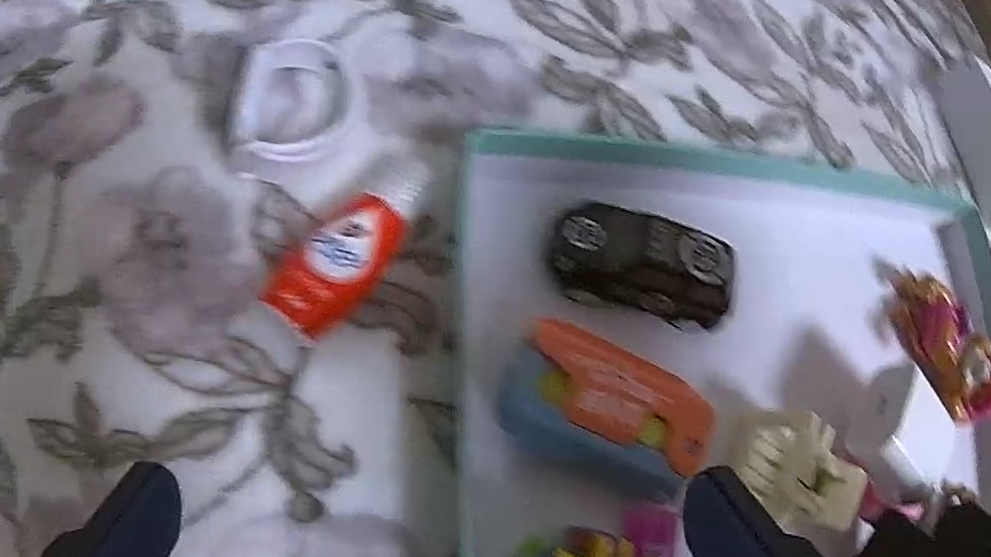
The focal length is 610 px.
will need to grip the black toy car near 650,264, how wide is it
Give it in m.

0.03 meters

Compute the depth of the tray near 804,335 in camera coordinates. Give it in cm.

22 centimeters

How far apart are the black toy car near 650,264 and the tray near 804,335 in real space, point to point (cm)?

9 centimeters

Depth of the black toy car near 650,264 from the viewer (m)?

0.19 meters

